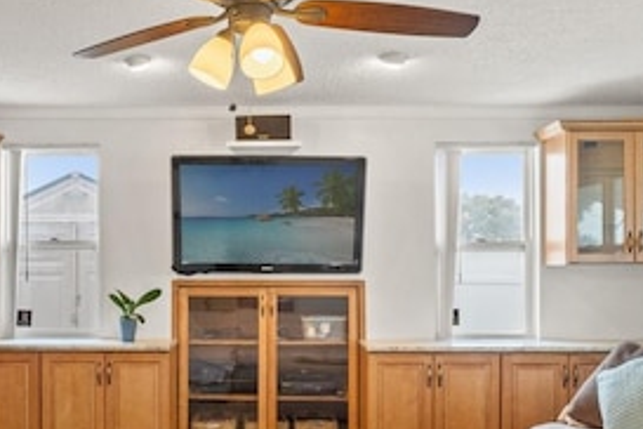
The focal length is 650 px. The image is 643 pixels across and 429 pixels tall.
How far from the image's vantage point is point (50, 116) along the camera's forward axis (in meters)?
4.37

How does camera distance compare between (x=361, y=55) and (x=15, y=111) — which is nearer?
(x=361, y=55)

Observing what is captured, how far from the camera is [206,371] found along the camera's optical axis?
4260 mm

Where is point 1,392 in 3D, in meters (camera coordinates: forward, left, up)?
(3.70, 1.96, -1.09)

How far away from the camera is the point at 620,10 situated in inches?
117

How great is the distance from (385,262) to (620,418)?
1.84m

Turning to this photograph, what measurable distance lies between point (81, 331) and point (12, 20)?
92.4 inches

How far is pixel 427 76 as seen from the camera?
12.8 ft

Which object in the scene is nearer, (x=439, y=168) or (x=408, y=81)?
(x=408, y=81)

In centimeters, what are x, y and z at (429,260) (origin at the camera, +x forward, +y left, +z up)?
(460, -72, -33)

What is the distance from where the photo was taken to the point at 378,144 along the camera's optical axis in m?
4.63

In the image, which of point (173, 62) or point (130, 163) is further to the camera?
point (130, 163)

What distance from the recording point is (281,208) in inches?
173

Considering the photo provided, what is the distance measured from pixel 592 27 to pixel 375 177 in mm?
1775

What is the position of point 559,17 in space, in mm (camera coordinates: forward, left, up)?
(3030, -997, 828)

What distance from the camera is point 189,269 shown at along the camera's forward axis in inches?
171

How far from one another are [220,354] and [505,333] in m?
2.00

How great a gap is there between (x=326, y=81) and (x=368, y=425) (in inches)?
82.1

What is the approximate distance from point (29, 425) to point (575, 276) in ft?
12.1

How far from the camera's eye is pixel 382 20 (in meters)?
2.03

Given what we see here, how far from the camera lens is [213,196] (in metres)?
4.35
